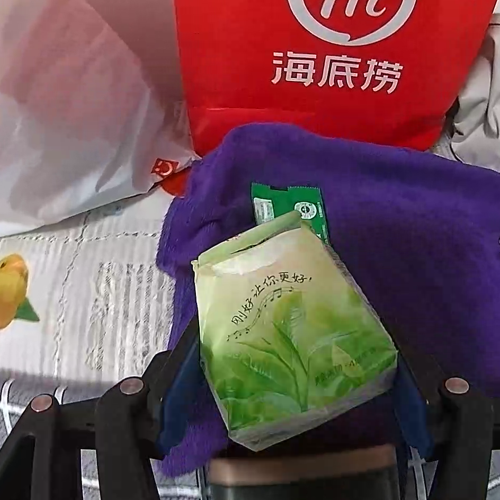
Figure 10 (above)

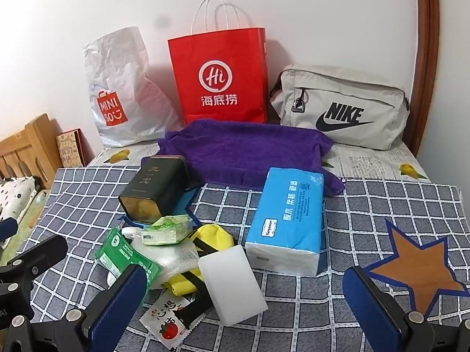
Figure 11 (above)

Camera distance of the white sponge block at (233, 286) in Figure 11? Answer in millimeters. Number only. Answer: 235
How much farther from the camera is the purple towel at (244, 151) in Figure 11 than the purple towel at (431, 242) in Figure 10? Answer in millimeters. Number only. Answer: 266
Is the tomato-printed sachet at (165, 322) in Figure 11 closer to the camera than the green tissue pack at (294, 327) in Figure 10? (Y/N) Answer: N
